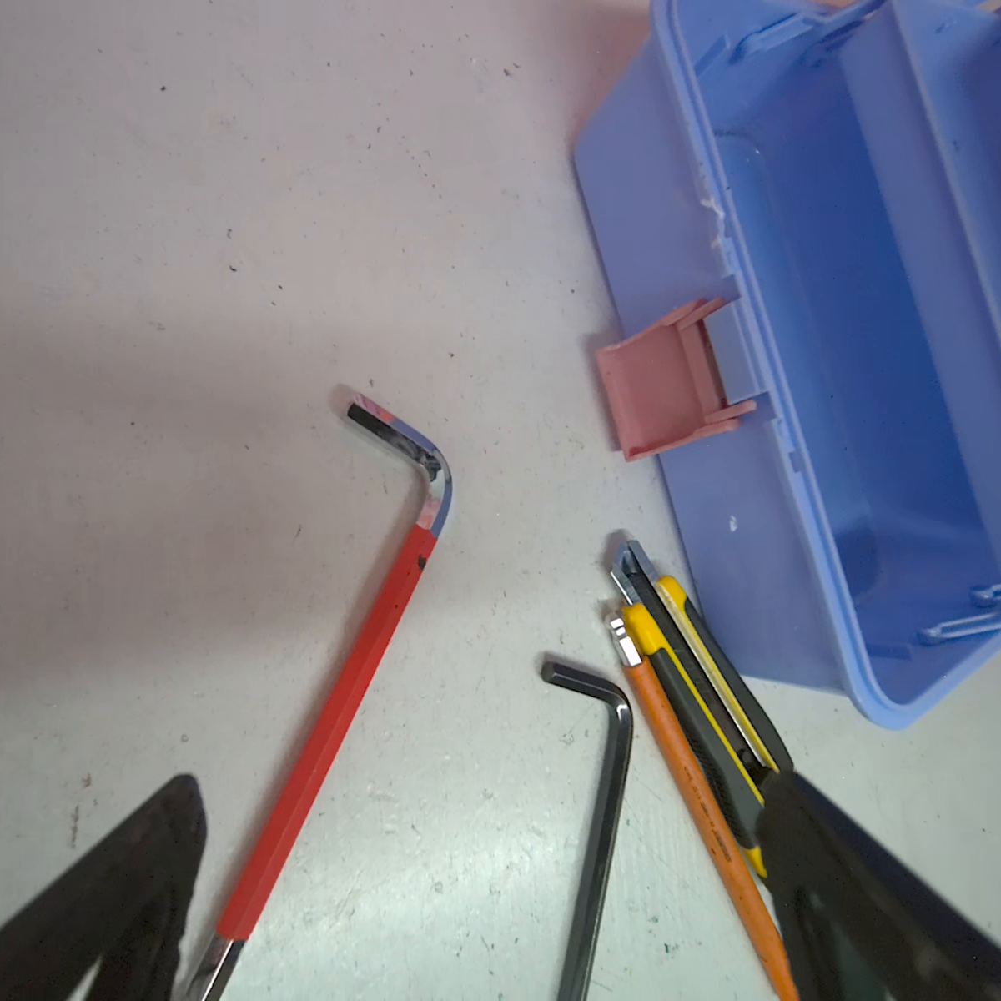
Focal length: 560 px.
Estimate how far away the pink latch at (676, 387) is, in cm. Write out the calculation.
Actual size ≈ 4.9 cm
Edge pixels: (656, 321), (693, 441)
Size in pixels = √((693 − 656)² + (441 − 321)²) = 126 px
Distance from the camera = focal length × actual size / size in pixels = 560 × 4.9 / 126 = 21.8 cm
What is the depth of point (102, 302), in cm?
18.0
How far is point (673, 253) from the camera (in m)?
0.226
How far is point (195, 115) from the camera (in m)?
0.201
